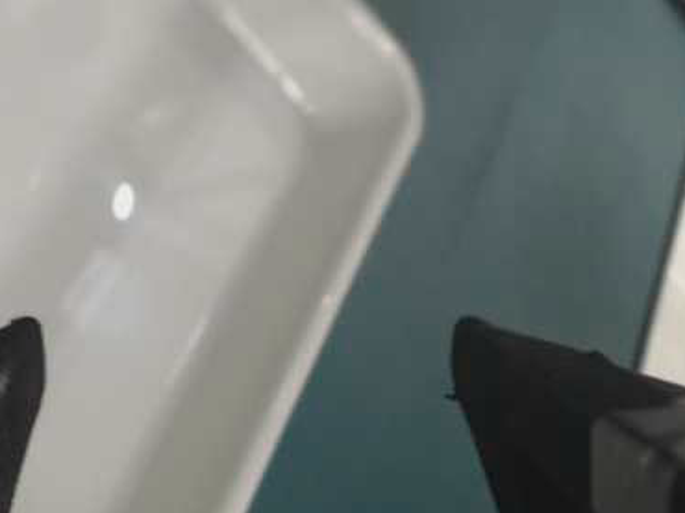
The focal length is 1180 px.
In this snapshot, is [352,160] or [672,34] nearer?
[352,160]

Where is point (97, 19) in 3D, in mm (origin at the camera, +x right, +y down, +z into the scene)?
(-83, -81, 398)

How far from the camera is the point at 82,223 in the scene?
37.8cm

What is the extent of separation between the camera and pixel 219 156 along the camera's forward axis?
16.72 inches

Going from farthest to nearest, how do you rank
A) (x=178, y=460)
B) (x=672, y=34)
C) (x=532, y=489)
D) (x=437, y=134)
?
(x=672, y=34) → (x=437, y=134) → (x=178, y=460) → (x=532, y=489)

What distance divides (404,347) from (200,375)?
103 mm

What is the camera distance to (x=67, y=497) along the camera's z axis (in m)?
0.35

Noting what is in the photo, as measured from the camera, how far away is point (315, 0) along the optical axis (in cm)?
43.6

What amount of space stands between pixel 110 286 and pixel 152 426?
0.05m

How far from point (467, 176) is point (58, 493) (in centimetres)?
24.3

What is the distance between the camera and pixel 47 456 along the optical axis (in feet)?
1.15

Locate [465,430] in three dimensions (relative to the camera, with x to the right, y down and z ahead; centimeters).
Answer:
(5.0, 7.0, 47.8)

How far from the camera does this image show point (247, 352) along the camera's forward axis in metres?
0.39

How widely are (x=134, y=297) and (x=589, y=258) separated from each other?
26.5 centimetres

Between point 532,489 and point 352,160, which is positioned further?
point 352,160

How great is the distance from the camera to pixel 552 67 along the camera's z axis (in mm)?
586

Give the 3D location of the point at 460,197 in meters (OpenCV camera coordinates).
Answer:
(0.050, -0.025, 0.512)

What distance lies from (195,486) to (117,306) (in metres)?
0.07

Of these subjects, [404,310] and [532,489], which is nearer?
[532,489]

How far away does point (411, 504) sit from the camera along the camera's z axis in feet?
1.47

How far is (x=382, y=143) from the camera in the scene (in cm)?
44.3

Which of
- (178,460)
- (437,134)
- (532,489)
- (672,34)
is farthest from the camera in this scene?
(672,34)
